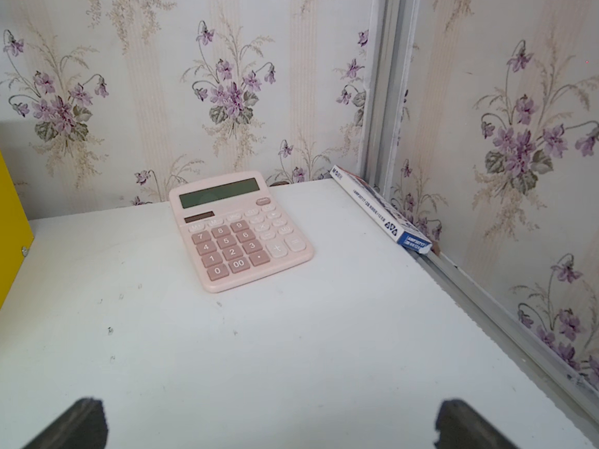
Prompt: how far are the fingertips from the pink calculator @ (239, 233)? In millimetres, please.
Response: 277 mm.

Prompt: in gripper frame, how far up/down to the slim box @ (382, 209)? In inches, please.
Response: Down: 3.5 in.

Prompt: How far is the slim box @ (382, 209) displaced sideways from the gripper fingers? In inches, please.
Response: Right: 5.5 in.

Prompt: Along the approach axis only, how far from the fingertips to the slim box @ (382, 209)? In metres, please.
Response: 0.317 m.

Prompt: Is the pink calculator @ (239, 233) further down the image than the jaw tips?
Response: No.

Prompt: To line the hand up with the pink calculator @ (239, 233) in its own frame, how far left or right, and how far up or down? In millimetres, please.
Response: Left: 28 mm / down: 90 mm.

